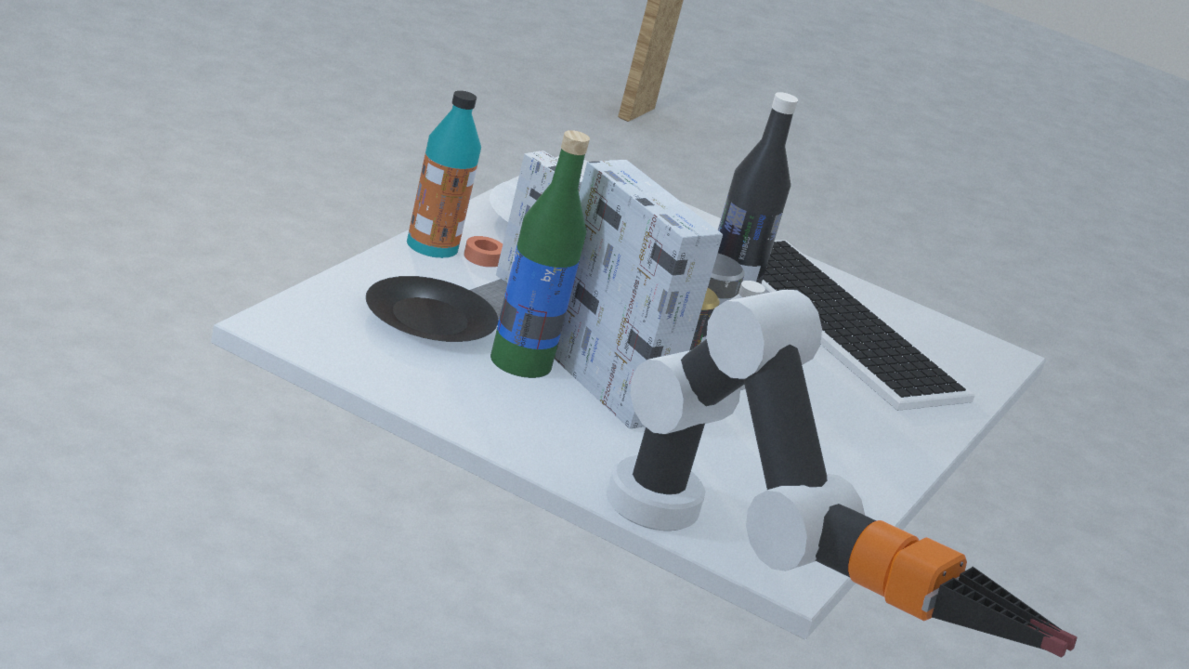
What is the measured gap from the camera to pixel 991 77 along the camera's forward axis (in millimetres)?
6287

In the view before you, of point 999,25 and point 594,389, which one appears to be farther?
point 999,25

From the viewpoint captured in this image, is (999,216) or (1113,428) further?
(999,216)

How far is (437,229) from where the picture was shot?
269.0cm

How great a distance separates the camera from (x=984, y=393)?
8.968 ft

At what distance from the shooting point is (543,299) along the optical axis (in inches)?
95.67

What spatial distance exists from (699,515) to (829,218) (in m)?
2.783

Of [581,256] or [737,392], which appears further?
[581,256]

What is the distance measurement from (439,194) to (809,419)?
2.548 feet

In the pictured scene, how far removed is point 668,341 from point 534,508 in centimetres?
119.2

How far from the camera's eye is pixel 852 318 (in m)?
2.805

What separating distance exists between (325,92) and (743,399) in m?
2.608

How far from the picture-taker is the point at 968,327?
2.910 meters

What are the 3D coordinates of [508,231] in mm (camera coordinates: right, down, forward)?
(-110, -132, 2666)

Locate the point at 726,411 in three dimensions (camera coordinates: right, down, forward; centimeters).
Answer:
(14.2, 8.2, 222.2)

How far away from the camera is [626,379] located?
241.5cm

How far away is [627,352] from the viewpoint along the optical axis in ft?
7.903
